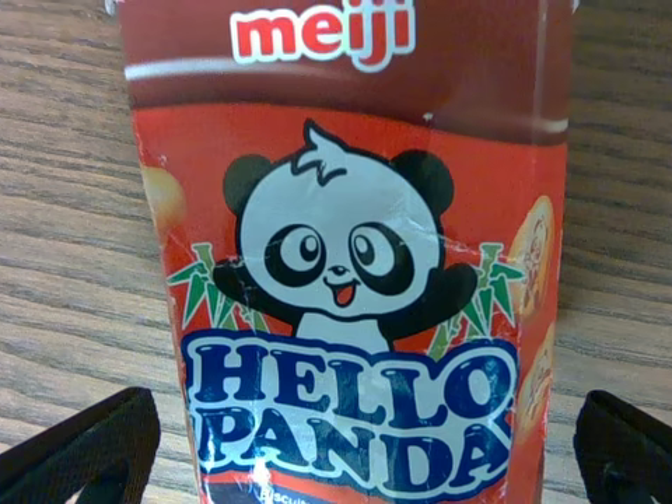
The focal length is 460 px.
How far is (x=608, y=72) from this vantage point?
0.307ft

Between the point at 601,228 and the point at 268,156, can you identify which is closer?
the point at 268,156

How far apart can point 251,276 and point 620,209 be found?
8.5 centimetres

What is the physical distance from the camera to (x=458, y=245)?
0.203 ft

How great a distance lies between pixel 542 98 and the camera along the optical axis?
59 mm

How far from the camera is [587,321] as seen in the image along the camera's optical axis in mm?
108

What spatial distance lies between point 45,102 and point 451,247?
0.343 feet

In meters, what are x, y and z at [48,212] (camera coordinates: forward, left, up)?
(0.119, 0.073, 0.010)

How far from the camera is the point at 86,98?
0.362 feet

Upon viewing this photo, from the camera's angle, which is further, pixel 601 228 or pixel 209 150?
pixel 601 228

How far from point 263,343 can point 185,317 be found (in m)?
0.013

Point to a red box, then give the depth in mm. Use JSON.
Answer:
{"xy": [353, 280], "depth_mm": 66}

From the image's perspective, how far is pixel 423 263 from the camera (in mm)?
63

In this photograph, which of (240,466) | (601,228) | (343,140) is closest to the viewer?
(343,140)

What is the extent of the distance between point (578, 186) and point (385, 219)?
0.063 m

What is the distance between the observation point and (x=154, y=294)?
12.2cm

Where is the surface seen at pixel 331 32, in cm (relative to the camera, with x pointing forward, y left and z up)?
(5.7, 0.1, 2.7)

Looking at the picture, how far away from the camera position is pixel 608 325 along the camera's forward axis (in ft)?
0.353
